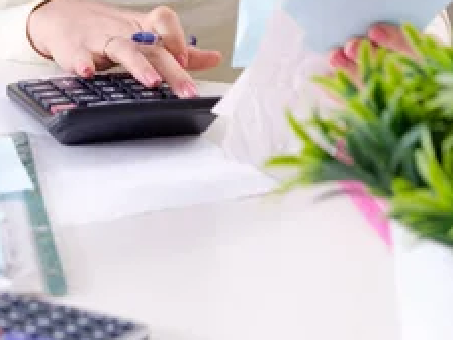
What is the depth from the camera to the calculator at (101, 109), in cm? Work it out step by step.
Edge pixels: (27, 113), (221, 97)
Real size parallel to the image plane ≈ 18.4 cm
Size in pixels = √((221 − 27)² + (113 − 97)²) = 195 px
Focal length ≈ 2960 px
Depth = focal length × real size ÷ size in pixels = 2960 × 18.4 ÷ 195 = 279.3 cm
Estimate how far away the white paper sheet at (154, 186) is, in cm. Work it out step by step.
Edge pixels: (42, 182), (274, 182)
Real size parallel to the image plane ≈ 20.9 cm
Size in pixels = 274 − 42 = 232 px
Depth = focal length × real size ÷ size in pixels = 2960 × 20.9 ÷ 232 = 266.7 cm
